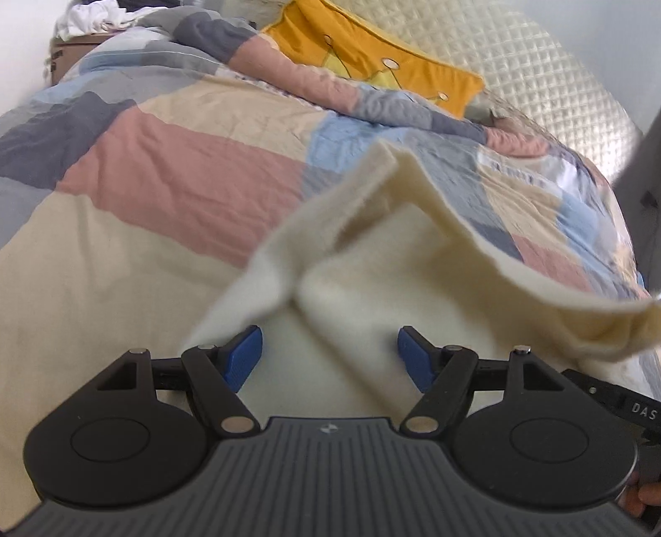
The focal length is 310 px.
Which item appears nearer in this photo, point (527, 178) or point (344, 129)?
point (344, 129)

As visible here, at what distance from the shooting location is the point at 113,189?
0.737 ft

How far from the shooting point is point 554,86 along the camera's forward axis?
0.762 meters

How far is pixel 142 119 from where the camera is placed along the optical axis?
11.88 inches

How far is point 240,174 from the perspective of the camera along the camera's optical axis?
0.310 meters

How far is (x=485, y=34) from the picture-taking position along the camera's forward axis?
0.702m

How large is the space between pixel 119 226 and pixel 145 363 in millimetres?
179

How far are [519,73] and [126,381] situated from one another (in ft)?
3.941

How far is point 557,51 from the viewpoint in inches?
26.46

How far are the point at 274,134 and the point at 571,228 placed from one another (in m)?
0.672

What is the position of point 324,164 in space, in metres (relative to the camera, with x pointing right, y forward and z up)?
(-0.008, 0.387, 0.133)

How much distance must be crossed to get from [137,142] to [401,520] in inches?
14.54

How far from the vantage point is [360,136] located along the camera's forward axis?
0.487 meters

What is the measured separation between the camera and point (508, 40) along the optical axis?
69.6 centimetres

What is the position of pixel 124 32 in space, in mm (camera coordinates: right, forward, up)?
(-441, 409, 498)

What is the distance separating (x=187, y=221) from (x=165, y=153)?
107mm

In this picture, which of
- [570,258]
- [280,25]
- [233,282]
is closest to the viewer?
[233,282]

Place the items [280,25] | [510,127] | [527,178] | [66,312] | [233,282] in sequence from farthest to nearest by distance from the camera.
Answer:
[510,127], [280,25], [527,178], [233,282], [66,312]

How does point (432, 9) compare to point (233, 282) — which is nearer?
point (233, 282)

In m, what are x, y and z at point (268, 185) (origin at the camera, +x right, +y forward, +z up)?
(-0.064, 0.316, 0.087)

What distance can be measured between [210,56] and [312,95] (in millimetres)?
209

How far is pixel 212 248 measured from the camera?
0.774 feet

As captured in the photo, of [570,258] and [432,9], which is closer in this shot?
[570,258]
